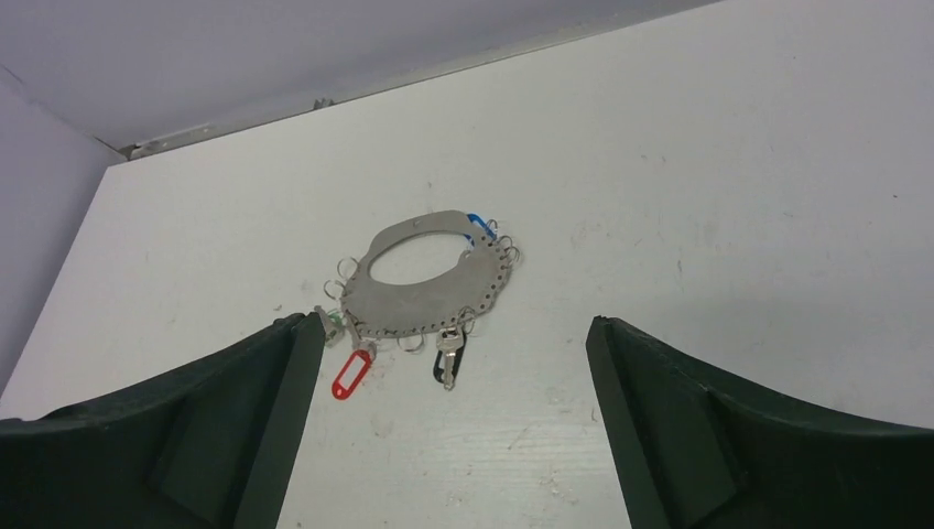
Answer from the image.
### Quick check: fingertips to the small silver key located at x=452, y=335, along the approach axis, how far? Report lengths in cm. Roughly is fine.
14 centimetres

